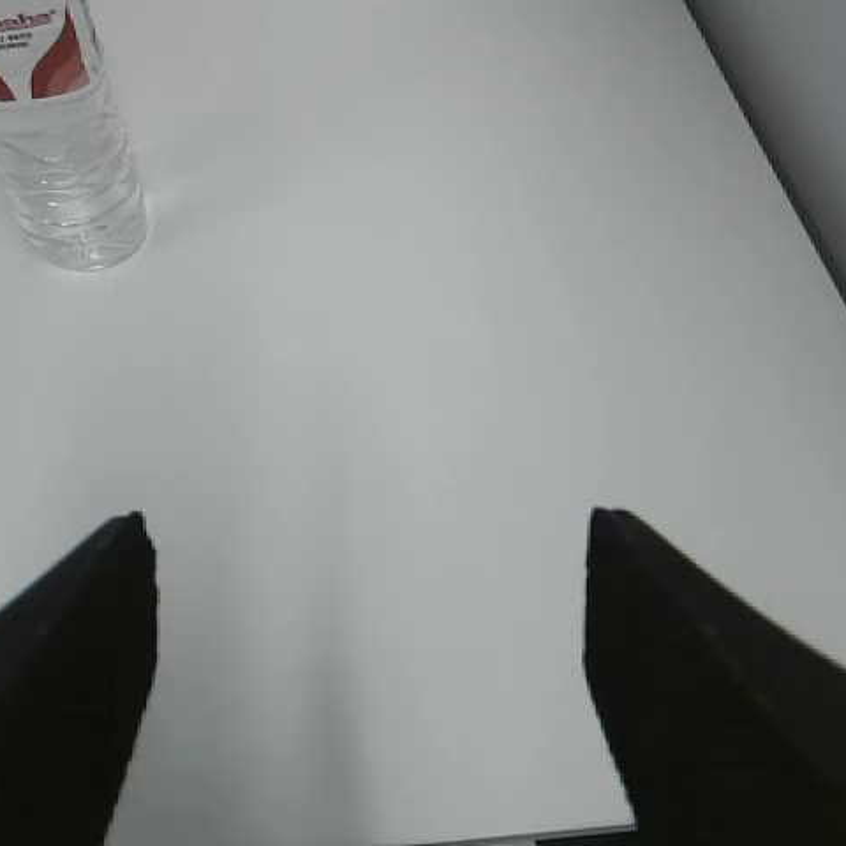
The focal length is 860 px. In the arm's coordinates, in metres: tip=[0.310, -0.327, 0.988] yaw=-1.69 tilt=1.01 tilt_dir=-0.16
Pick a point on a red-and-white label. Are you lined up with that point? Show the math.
Red-and-white label: at (13, 51)
Spot straight below the gripper: (314, 811)
Offset right in the image ≈ -0.128 m
Offset up in the image ≈ 0.259 m
Image right, in the arm's axes = (cos(yaw), sin(yaw)) = (cos(-1.69), sin(-1.69)) = (-0.119, -0.993)
Image up, in the arm's axes = (-sin(yaw), cos(yaw)) = (0.993, -0.119)
Move = offset right × image right + offset up × image up = -0.128 × (-0.119, -0.993) + 0.259 × (0.993, -0.119) = (0.272, 0.096) m
Target = tip + move = (0.310, -0.327) + (0.272, 0.096) = (0.582, -0.231) m
Length of the move = √(0.272² + 0.096²) = 0.288 m
Lined up (within 0.02 m)? 0.288 ≥ 0.02, so no
